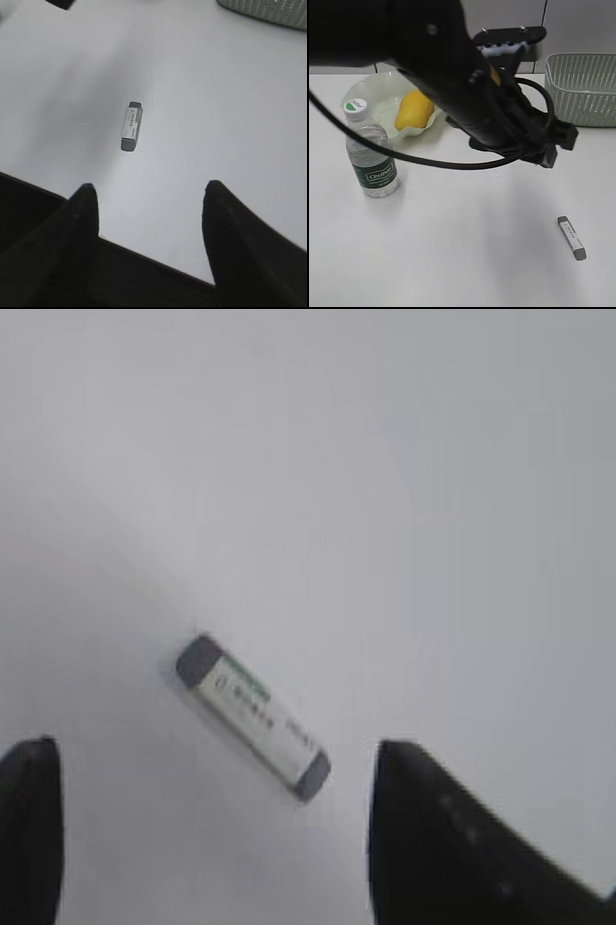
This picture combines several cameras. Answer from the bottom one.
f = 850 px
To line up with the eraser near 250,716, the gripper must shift right.
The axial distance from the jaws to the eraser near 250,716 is 14 centimeters.
